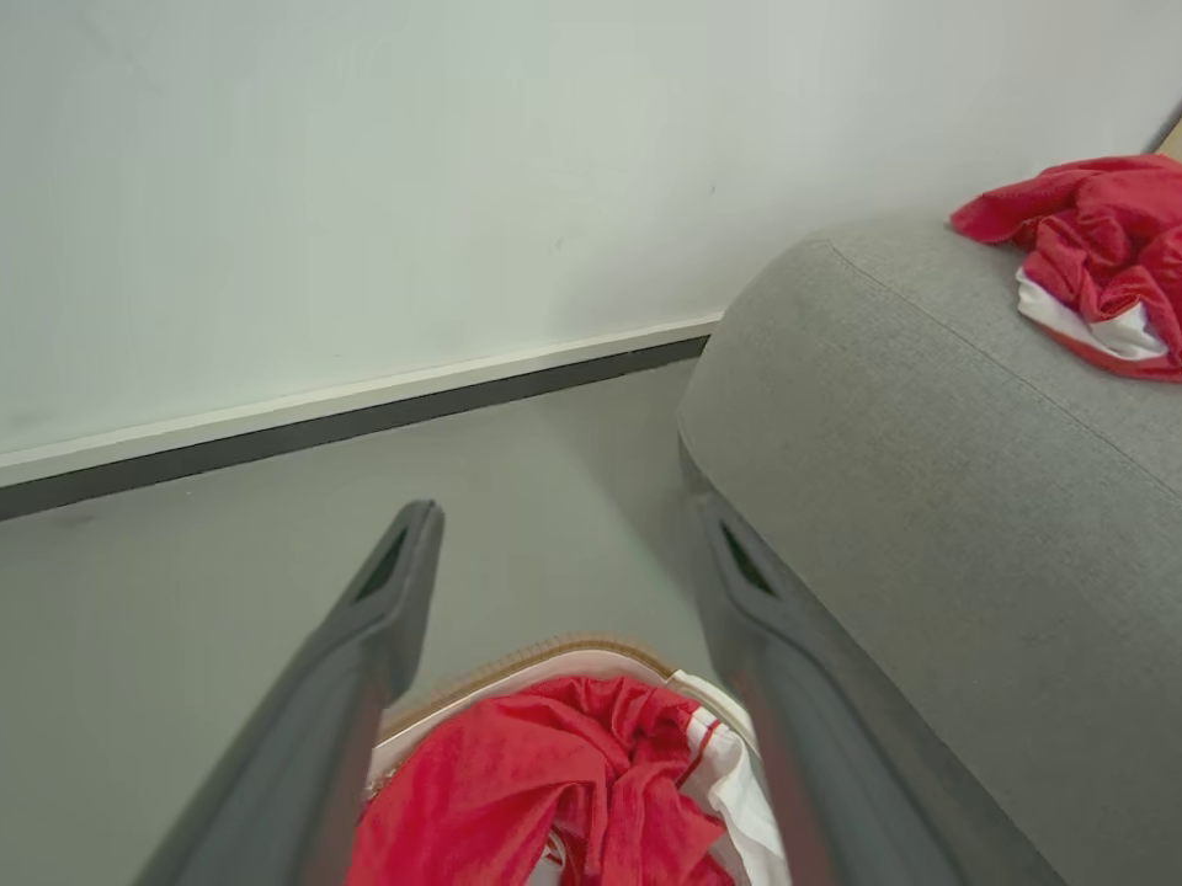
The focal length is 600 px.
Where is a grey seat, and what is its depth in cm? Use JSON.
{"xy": [1049, 521], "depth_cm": 34.8}
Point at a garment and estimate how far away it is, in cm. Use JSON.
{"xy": [1165, 256], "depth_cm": 33.5}
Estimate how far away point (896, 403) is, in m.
0.407
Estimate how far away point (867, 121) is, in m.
0.732
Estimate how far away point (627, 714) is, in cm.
36.9
